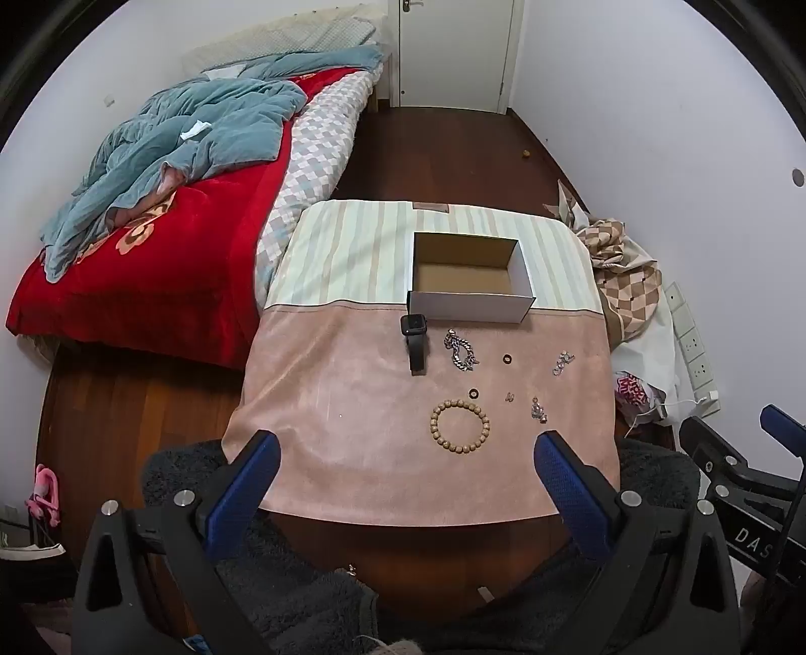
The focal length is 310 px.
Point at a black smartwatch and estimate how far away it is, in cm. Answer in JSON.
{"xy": [412, 324], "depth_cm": 41.1}
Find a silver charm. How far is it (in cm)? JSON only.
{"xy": [452, 342], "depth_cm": 45.0}
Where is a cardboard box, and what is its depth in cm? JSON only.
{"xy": [463, 276], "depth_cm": 50.8}
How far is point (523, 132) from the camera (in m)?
1.756
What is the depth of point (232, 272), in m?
0.485
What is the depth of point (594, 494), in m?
0.069
